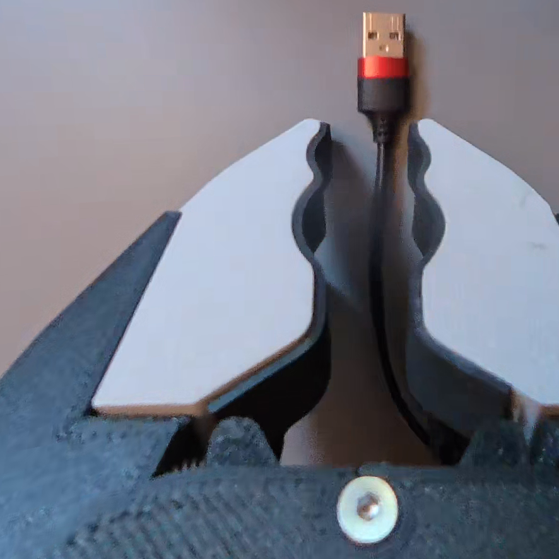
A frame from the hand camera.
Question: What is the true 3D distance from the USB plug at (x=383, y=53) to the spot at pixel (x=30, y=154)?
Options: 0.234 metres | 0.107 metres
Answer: 0.107 metres

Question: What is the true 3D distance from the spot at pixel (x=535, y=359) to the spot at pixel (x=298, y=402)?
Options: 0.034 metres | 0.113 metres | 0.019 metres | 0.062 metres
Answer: 0.034 metres

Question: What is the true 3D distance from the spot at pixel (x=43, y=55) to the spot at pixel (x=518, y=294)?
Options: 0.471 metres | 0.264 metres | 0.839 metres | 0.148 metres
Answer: 0.148 metres

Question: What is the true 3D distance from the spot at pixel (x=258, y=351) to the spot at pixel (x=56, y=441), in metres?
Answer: 0.024 metres.

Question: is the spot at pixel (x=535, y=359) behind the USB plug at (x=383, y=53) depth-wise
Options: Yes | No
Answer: No

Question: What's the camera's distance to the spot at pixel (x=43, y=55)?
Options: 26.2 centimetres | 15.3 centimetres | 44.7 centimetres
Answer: 15.3 centimetres

